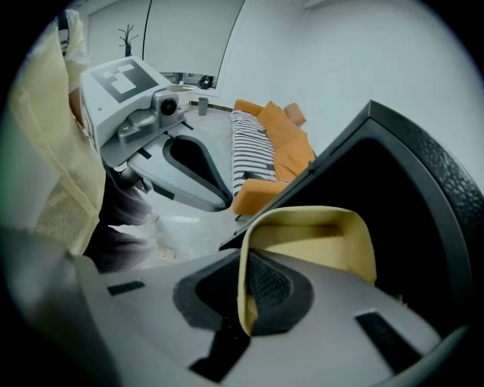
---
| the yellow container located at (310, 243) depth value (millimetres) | 130 |
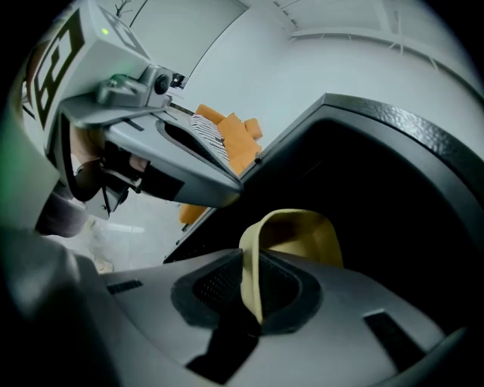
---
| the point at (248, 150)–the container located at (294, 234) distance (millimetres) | 1047 |
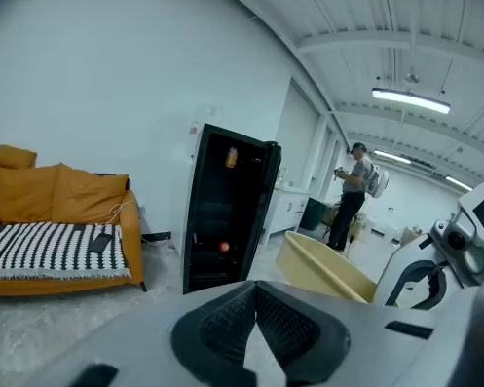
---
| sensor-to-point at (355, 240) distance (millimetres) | 2764 |
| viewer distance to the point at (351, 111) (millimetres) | 2448 |
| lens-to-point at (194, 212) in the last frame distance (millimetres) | 719 |
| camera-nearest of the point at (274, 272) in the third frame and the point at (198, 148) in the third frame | point at (198, 148) in the third frame |
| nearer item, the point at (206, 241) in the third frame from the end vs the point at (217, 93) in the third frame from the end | point at (206, 241) in the third frame from the end |
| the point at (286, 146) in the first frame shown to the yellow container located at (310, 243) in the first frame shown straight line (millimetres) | 1060 |
